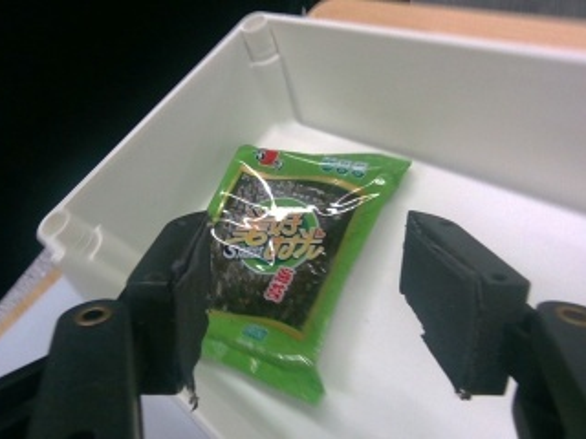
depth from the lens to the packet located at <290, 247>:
0.223 m
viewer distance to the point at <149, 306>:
0.070 m
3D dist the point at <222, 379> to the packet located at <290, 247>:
0.079 m
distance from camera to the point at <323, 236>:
0.220 m
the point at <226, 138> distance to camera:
0.273 m
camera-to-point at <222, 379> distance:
0.211 m
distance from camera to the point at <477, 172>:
0.234 m
